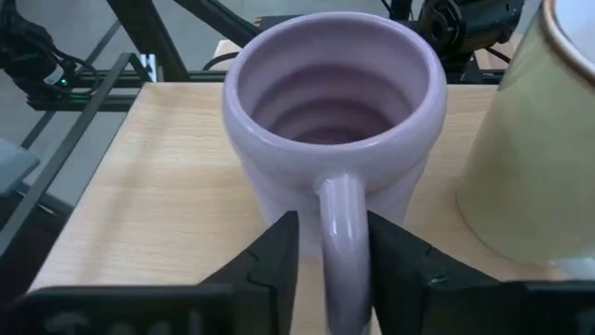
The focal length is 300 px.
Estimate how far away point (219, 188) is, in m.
0.215
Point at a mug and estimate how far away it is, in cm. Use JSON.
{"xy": [525, 194], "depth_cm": 12.9}
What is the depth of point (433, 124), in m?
0.099
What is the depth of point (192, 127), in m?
0.249
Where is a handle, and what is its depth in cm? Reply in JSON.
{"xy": [341, 190], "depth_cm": 8.9}
